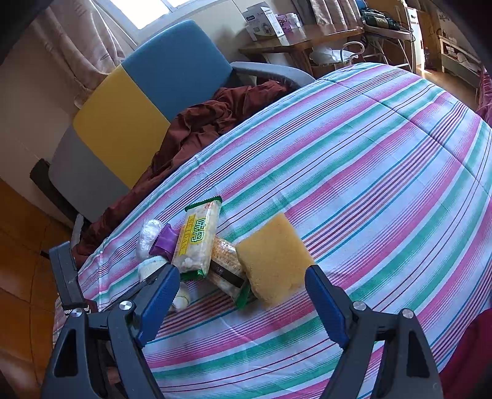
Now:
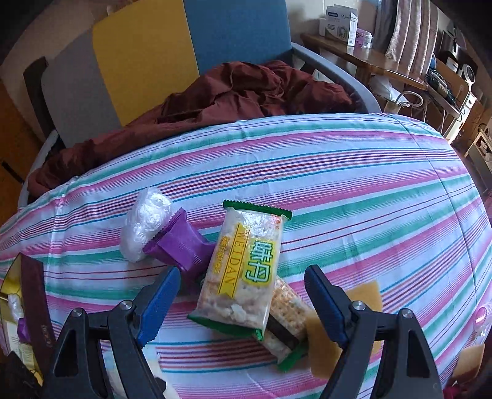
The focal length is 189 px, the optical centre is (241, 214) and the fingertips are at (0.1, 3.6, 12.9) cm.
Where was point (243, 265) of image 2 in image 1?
[190, 235]
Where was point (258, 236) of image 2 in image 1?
[198, 217]
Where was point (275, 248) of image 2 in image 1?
[207, 220]
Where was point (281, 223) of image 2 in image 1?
[213, 205]
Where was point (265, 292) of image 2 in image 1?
[201, 245]
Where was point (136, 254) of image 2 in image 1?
[146, 258]
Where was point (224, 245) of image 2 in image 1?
[182, 230]
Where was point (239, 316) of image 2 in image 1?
[188, 264]
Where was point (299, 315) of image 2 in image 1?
[237, 260]
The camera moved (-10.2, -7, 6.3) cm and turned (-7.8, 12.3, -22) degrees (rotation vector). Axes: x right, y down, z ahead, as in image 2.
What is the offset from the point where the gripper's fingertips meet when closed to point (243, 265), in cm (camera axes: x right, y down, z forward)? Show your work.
Match in image 1: (190, 235)
Lens distortion: small
Without the rotation = (190, 235) rotated by (7.8, -12.3, 22) degrees = (144, 180)
Parallax in x = 144 - 243 = -99 px
Pixels from centre = 144 - 241 = -97 px
Depth = (focal length * move right - pixels from centre * move ahead) / parallax = (189 * (-10.2) - (-97) * 6.3) / (-99) = (-1927.8 - (-611.1)) / (-99) = -1316.7 / (-99) = 13.3 cm
Right of the camera = (x - centre x) * depth / focal length = (243 - 241) * 13.3 / 189 = 0.1 cm
Down from the camera = (y - centre y) * depth / focal length = (265 - 214) * 13.3 / 189 = 3.6 cm
From the fingertips = (right, down, depth) - fingertips = (0.1, 3.6, 13.3) - (0.1, 3.6, 12.9) = (0.0, 0.0, 0.4) cm
Between the fingers? yes
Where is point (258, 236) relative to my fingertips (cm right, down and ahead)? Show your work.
Match in image 1: (198, 217)
Lens distortion: small
Without the rotation = (198, 217) rotated by (7.8, -12.3, 22) degrees = (160, 165)
Parallax in x = 160 - 258 = -98 px
Pixels from centre = 160 - 241 = -81 px
Depth = (focal length * move right - pixels from centre * move ahead) / parallax = (189 * (-10.2) - (-81) * 6.3) / (-98) = (-1927.8 - (-510.3)) / (-98) = -1417.5 / (-98) = 14.5 cm
Right of the camera = (x - centre x) * depth / focal length = (258 - 241) * 14.5 / 189 = 1.3 cm
Down from the camera = (y - centre y) * depth / focal length = (236 - 214) * 14.5 / 189 = 1.7 cm
From the fingertips = (right, down, depth) - fingertips = (1.3, 1.7, 14.5) - (0.1, 3.6, 12.9) = (1.2, -1.9, 1.6) cm
Between the fingers? no
